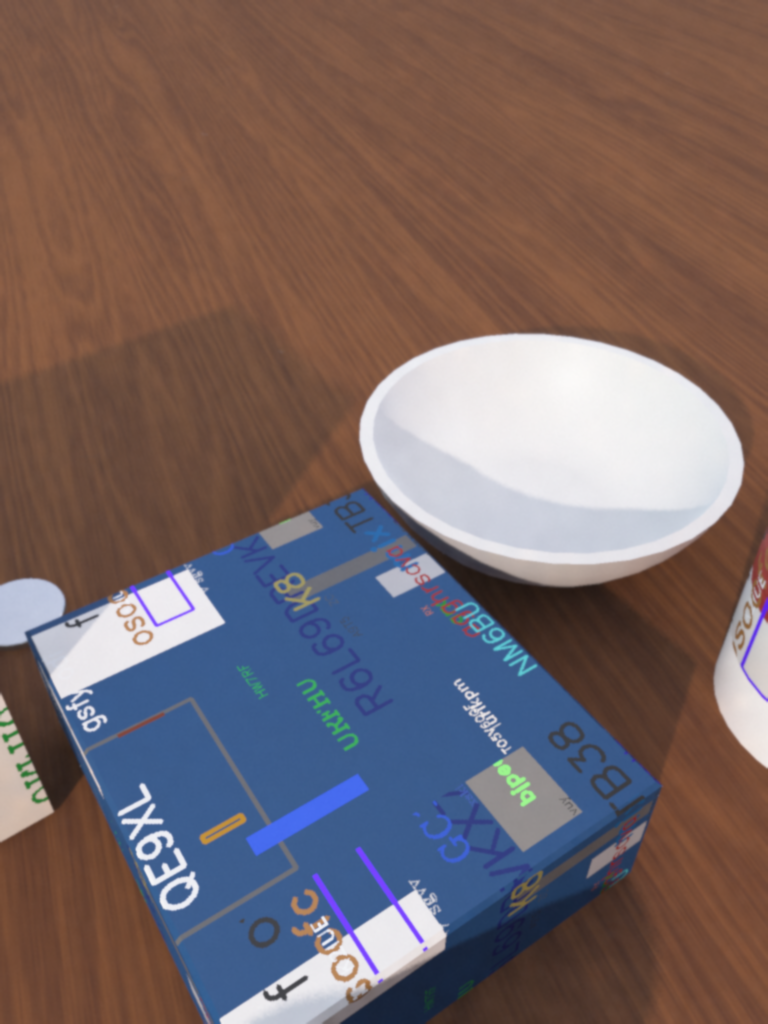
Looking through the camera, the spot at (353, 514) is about 18.8 cm away.
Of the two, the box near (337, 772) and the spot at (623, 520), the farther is the spot at (623, 520).
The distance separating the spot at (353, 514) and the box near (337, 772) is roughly 6.0 cm.
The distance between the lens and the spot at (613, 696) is 18.9 cm.
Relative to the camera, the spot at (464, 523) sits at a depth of 22.3 cm.
